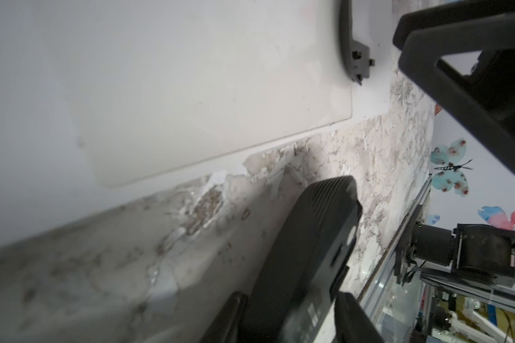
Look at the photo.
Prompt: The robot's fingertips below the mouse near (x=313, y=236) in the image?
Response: Yes.

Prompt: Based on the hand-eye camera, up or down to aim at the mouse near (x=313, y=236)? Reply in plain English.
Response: Pointing the TCP at the mouse near (x=313, y=236) means moving it in the image up.

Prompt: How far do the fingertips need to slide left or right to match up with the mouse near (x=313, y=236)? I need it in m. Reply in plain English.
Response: Relative to the jaws, the side-to-side position of the mouse near (x=313, y=236) is 0.009 meters right.

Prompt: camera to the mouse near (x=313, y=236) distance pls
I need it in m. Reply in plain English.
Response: The estimated depth of the mouse near (x=313, y=236) from the camera is 0.088 meters.

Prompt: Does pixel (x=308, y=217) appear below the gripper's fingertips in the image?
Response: No.

